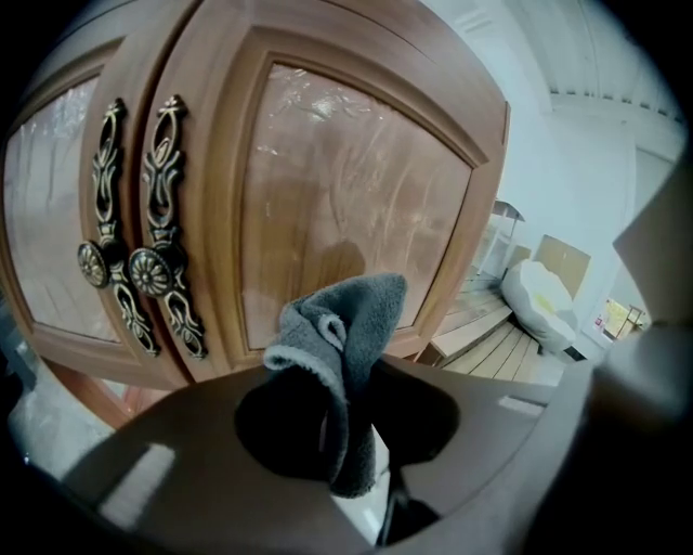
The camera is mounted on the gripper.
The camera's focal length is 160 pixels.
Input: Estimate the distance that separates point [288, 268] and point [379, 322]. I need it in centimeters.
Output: 5.9 centimeters
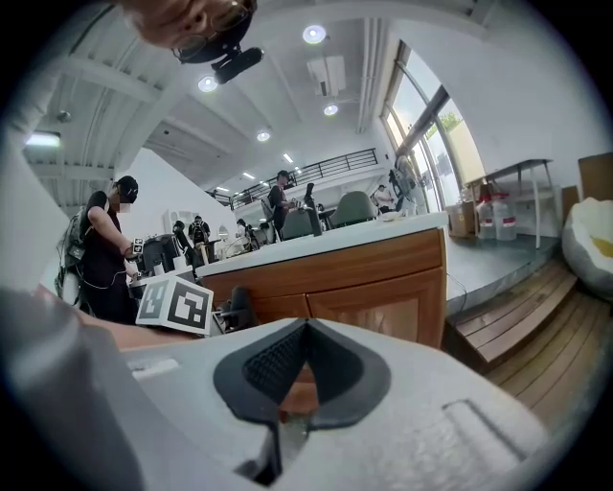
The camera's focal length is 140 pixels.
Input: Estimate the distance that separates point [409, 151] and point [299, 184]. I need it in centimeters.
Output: 433.6 centimeters
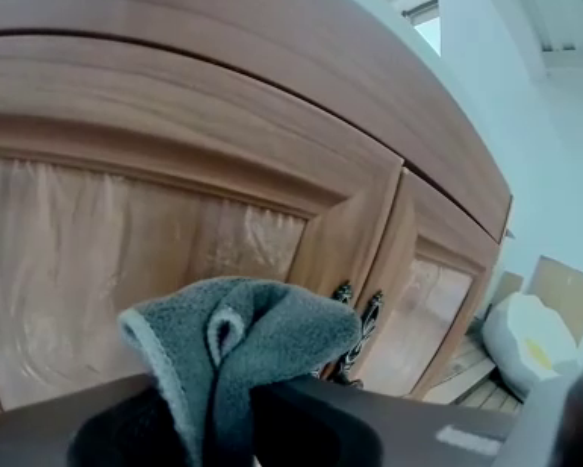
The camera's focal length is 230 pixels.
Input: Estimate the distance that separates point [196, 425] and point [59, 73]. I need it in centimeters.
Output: 14.0 centimeters
